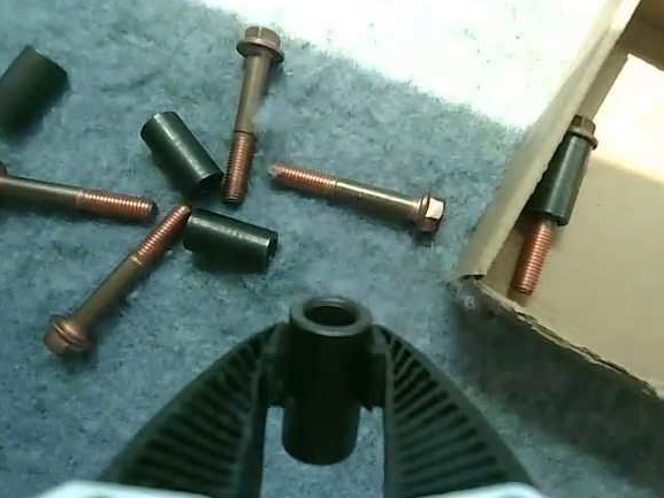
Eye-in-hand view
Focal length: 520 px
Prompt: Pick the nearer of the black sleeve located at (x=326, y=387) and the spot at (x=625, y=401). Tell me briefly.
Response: The black sleeve located at (x=326, y=387).

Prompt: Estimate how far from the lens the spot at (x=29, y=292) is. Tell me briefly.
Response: Roughly 22.0 centimetres.

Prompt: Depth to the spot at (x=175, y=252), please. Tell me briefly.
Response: The depth is 22.1 centimetres.

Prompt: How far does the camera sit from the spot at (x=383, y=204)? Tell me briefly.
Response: Its depth is about 21.3 centimetres.

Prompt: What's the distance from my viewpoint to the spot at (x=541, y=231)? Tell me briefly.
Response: About 20.5 centimetres from the camera.

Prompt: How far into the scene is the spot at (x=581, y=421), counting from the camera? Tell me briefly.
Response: 20.7 centimetres or so.

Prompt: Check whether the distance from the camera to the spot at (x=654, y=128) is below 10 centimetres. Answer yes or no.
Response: no

